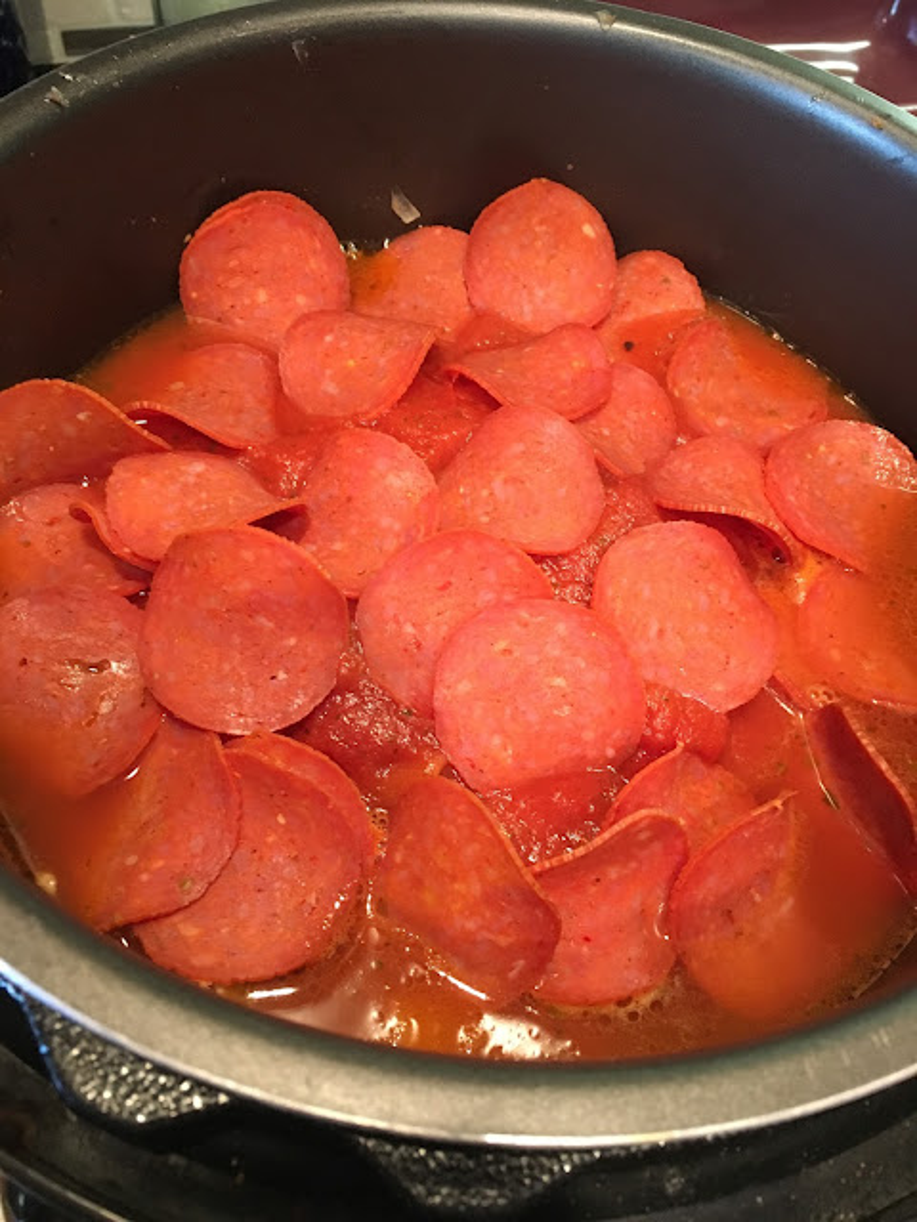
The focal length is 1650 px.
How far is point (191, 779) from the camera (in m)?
0.291
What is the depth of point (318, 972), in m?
0.281
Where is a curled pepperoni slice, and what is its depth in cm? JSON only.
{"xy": [266, 886], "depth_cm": 28.1}
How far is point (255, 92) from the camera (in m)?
0.342
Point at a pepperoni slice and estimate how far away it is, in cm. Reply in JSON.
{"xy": [786, 911], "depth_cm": 29.4}
